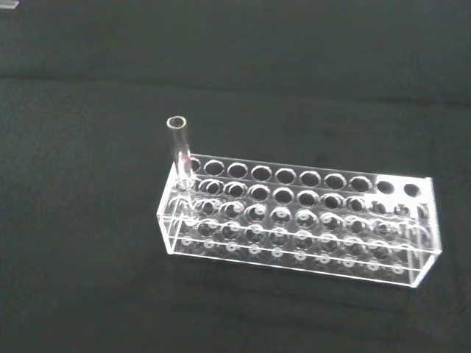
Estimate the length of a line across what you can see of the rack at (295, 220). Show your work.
Real span ≈ 25.1 cm
Edge pixels: (165, 184), (438, 221)
Span in pixels = √((438 − 165)² + (221 − 184)²) = 275 px
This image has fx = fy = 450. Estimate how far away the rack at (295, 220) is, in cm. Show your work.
Depth = focal length × real span ÷ span in pixels = 450 × 25.1 ÷ 275 = 41.1 cm
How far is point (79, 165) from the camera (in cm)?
54.4
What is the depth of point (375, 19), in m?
0.722
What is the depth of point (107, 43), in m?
0.694
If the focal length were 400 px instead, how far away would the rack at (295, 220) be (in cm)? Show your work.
Depth = focal length × real span ÷ span in pixels = 400 × 25.1 ÷ 275 = 36.5 cm
